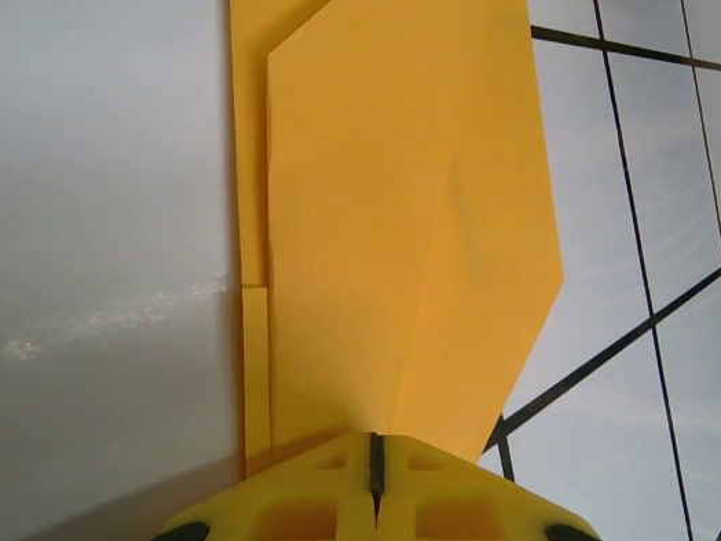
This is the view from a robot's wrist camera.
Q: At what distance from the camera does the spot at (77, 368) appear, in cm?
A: 7.2 cm
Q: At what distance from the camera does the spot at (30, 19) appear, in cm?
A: 7.1 cm
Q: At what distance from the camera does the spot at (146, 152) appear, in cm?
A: 8.0 cm
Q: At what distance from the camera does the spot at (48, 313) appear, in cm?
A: 7.0 cm
